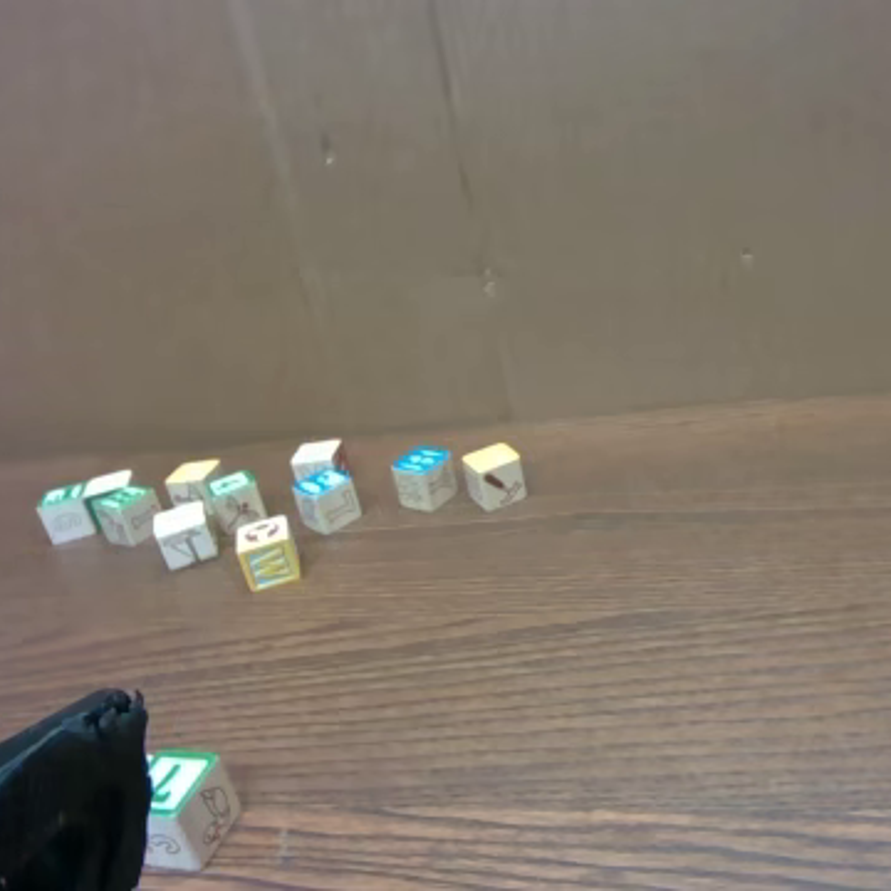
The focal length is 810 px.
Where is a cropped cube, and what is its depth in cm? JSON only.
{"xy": [424, 473], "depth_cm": 53.0}
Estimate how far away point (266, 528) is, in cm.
48.8
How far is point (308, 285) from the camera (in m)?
0.642
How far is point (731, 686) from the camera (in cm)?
35.0
